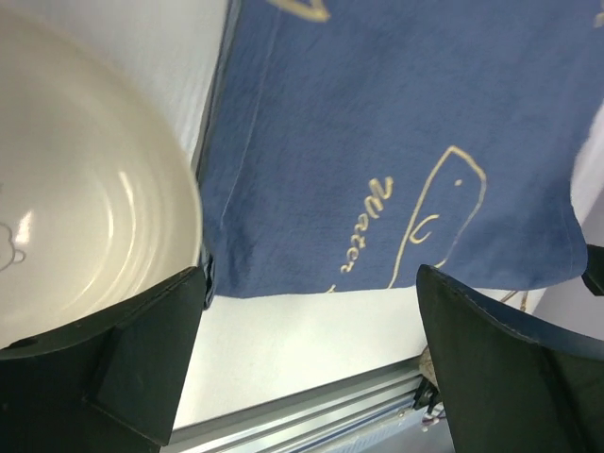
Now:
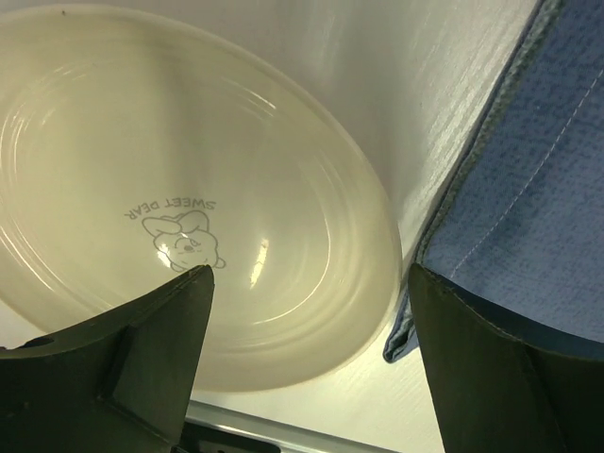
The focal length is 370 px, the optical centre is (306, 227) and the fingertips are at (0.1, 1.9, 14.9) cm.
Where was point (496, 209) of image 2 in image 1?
[235, 162]
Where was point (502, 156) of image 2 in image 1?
[228, 123]
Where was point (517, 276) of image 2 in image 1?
[261, 210]
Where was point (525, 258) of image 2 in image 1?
[261, 194]
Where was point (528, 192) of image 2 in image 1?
[250, 147]
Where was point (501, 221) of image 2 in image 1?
[241, 169]
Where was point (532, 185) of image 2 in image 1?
[251, 141]
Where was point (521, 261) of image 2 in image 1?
[260, 198]
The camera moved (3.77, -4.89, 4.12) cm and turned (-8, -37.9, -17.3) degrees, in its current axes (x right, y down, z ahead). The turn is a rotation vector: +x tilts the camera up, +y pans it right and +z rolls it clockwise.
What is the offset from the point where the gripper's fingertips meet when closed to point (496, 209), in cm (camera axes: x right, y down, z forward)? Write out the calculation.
Match in image 1: (235, 162)
Lens distortion: small
Corrected for the turn = (235, 162) rotated by (8, 37.9, 17.3) degrees = (531, 115)
Shift in y = 115 − 209 = -94 px
Pixels from centre = 115 − 227 = -112 px
Depth = (focal length × move down − pixels from centre × move ahead) ÷ shift = (370 × (-4.89) − (-112) × 4.12) ÷ (-94) = (-1809.3 − (-461.44)) ÷ (-94) = -1347.86 ÷ (-94) = 14.3 cm
Right of the camera = (x − centre x) × depth ÷ focal length = (496 − 306) × 14.3 ÷ 370 = 7.3 cm
Down from the camera = (y − centre y) × depth ÷ focal length = (209 − 227) × 14.3 ÷ 370 = -0.7 cm
From the fingertips = (right, down, depth) − fingertips = (7.3, -0.7, 14.3) − (0.1, 1.9, 14.9) = (7.2, -2.6, -0.6) cm
Between the fingers? no
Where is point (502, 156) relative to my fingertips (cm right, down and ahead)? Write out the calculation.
Match in image 1: (228, 123)
Lens distortion: small
Corrected for the turn = (228, 123) rotated by (8, 37.9, 17.3) degrees = (539, 66)
Shift in y = 66 − 156 = -90 px
Pixels from centre = 66 − 227 = -161 px
Depth = (focal length × move down − pixels from centre × move ahead) ÷ shift = (370 × (-4.89) − (-161) × 4.12) ÷ (-90) = (-1809.3 − (-663.32)) ÷ (-90) = -1145.98 ÷ (-90) = 12.7 cm
Right of the camera = (x − centre x) × depth ÷ focal length = (502 − 306) × 12.7 ÷ 370 = 6.7 cm
Down from the camera = (y − centre y) × depth ÷ focal length = (156 − 227) × 12.7 ÷ 370 = -2.4 cm
From the fingertips = (right, down, depth) − fingertips = (6.7, -2.4, 12.7) − (0.1, 1.9, 14.9) = (6.6, -4.3, -2.2) cm
Between the fingers? no
